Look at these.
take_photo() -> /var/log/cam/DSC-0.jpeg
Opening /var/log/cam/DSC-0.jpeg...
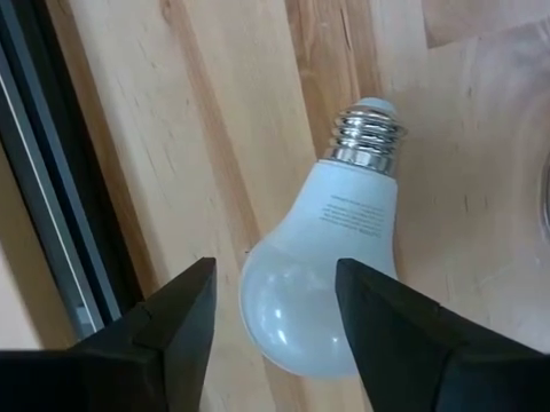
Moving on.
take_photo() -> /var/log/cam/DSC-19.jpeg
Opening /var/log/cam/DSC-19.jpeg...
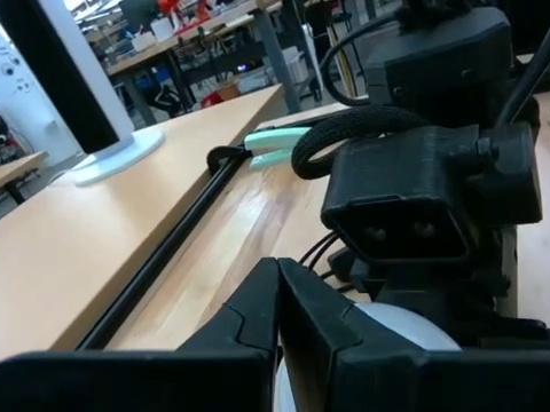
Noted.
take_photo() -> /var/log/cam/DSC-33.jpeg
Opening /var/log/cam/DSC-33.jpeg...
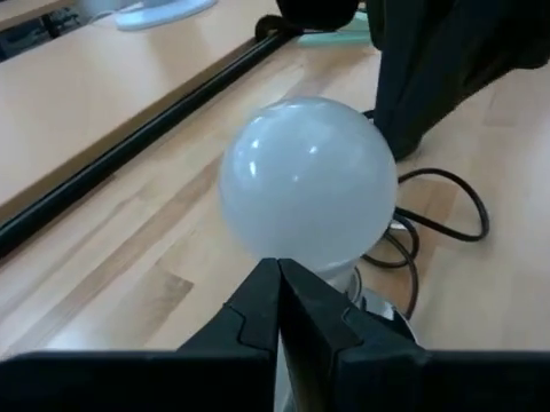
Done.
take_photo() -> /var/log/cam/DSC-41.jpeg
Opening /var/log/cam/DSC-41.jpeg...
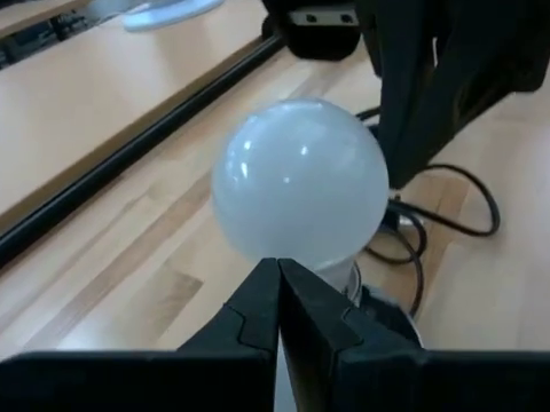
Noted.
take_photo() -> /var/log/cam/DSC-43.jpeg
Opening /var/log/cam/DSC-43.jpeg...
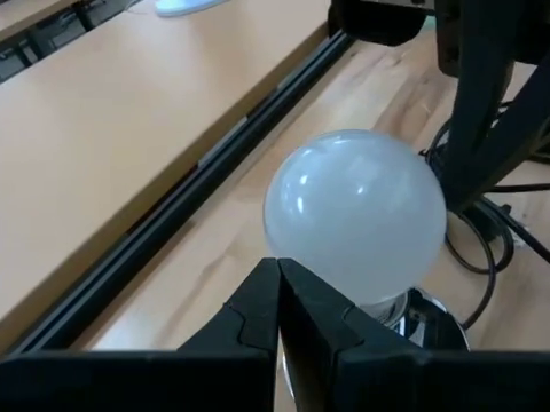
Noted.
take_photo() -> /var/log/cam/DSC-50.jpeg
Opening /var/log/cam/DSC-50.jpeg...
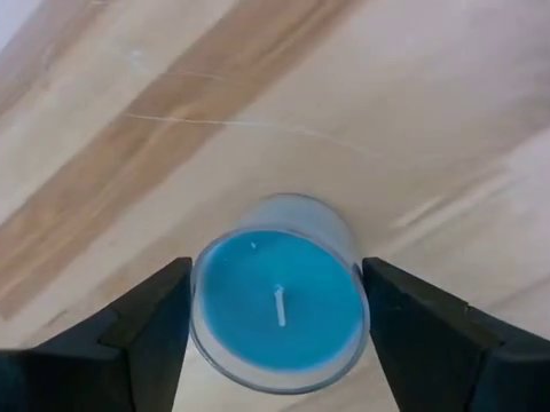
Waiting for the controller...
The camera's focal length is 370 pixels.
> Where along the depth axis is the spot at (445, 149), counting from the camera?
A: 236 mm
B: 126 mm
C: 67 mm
B
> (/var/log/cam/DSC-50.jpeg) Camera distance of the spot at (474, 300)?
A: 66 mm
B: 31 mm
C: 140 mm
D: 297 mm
C
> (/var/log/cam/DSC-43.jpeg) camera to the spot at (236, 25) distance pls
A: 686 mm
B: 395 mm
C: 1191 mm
A
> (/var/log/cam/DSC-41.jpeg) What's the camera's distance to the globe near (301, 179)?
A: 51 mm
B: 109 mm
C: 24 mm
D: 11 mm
B
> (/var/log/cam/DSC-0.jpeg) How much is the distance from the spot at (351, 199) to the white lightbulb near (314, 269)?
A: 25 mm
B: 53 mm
A
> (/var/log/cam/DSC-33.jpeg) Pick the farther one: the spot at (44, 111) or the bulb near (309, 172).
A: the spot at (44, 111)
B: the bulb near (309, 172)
A
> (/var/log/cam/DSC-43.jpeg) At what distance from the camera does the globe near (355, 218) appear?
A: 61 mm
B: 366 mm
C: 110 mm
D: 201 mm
C
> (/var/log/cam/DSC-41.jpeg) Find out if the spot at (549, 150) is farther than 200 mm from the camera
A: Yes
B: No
A
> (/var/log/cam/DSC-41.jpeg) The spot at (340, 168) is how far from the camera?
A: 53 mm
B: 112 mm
B
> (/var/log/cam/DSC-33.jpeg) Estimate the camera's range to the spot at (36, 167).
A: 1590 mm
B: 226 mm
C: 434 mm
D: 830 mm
C
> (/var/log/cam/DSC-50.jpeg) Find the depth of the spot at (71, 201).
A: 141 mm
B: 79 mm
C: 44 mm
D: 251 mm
A
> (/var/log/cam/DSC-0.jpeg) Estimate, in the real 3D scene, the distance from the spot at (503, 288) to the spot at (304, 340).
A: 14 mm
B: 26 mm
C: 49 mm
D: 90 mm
D
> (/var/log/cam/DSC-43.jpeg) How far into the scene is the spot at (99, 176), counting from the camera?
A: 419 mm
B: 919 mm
A
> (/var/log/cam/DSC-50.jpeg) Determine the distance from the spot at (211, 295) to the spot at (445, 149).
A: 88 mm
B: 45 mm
A
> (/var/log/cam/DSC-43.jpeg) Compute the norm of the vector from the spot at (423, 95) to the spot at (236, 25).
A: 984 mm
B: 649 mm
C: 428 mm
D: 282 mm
C
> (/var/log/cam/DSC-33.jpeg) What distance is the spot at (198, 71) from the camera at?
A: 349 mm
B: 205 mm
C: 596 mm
C
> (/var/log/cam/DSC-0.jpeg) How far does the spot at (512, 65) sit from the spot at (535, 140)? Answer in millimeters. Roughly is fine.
27 mm
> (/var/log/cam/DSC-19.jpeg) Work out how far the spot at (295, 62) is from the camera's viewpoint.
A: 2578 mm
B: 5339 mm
A
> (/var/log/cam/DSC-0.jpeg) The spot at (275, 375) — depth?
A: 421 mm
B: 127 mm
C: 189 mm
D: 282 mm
C
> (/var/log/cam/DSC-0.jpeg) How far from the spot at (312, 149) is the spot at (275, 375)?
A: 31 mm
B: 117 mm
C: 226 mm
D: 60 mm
B
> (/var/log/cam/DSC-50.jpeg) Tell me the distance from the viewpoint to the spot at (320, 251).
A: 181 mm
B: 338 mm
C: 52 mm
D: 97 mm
D
